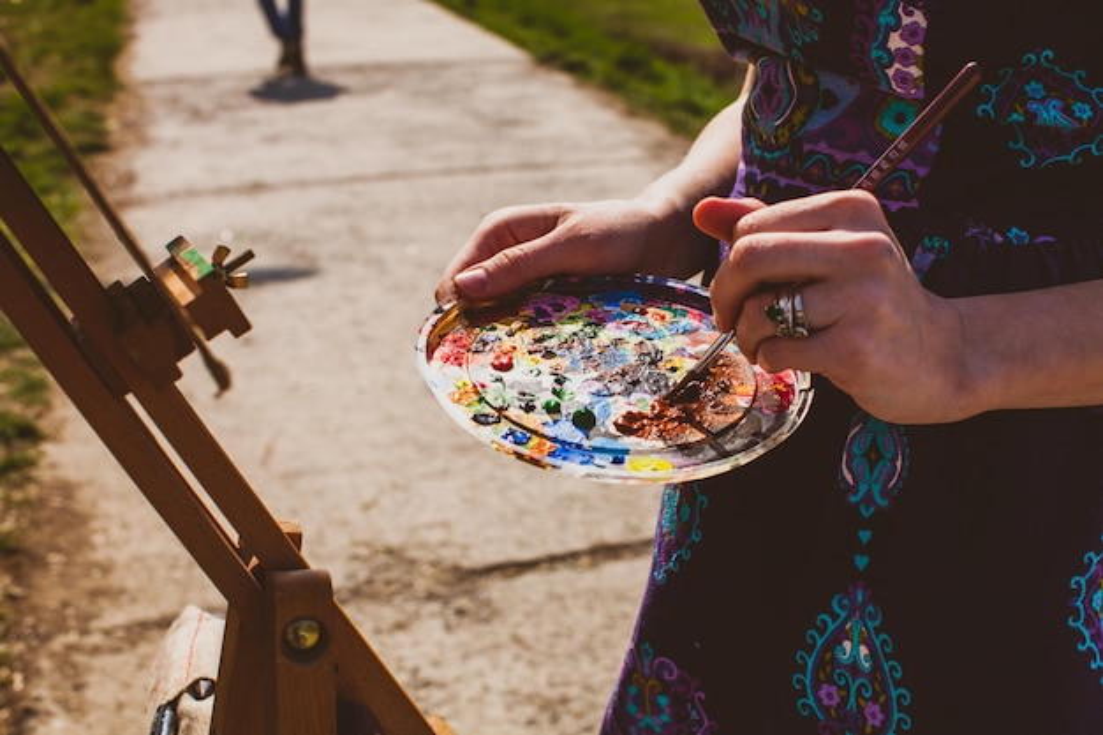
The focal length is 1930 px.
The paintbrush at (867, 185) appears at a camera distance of 98.3cm.
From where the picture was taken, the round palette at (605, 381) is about 109.2cm away.
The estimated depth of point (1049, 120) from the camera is 98.9cm.
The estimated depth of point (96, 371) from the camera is 96.4cm.
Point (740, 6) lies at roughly 108.2cm from the camera.
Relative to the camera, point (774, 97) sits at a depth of 108.8cm.
